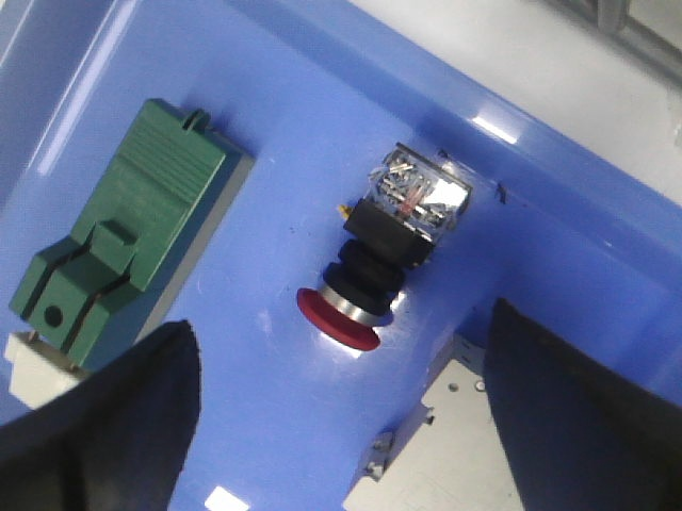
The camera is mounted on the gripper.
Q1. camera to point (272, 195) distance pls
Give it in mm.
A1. 235 mm

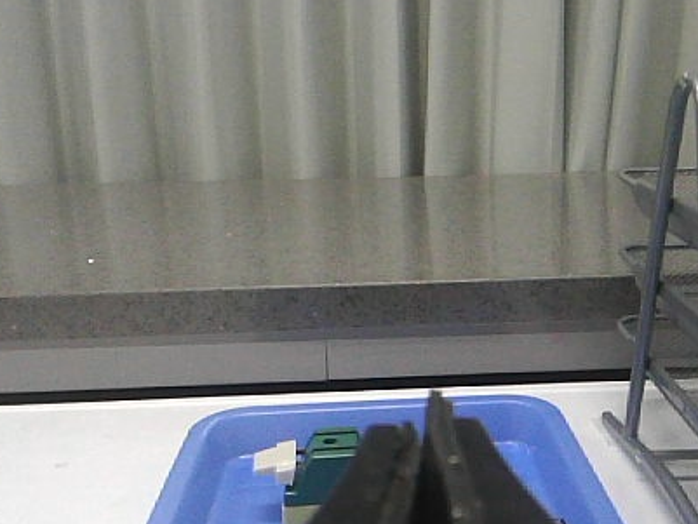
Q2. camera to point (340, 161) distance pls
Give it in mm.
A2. 1352 mm

